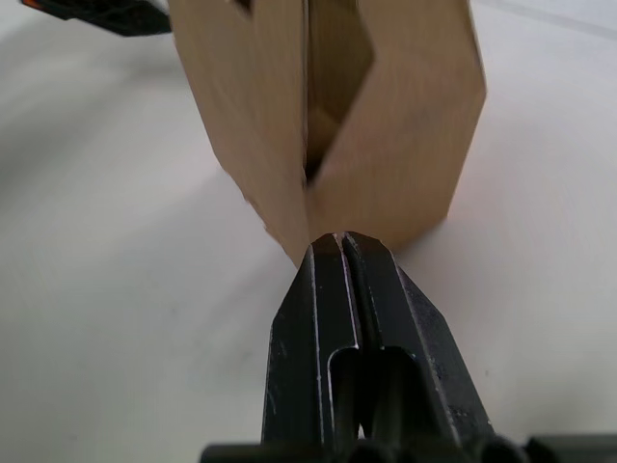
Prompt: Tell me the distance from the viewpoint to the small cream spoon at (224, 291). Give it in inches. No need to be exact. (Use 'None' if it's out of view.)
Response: None

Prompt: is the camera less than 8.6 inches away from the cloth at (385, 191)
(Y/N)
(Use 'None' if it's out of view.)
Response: None

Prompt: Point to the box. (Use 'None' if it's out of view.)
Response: (385, 134)

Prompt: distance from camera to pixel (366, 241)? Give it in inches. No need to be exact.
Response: 3

